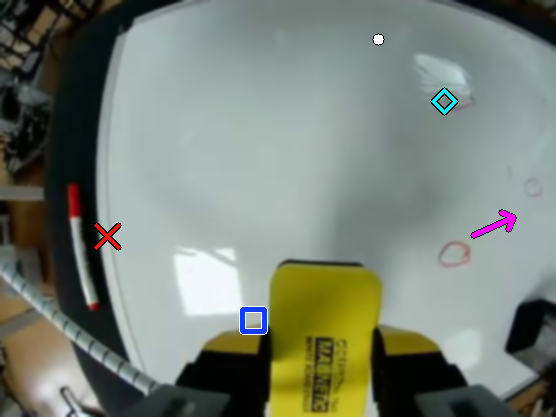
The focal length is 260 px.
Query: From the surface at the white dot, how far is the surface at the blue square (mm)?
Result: 303 mm
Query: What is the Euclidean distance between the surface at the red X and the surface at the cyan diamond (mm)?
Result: 376 mm
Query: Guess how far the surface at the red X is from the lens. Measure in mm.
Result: 231 mm
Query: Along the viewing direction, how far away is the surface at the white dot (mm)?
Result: 211 mm
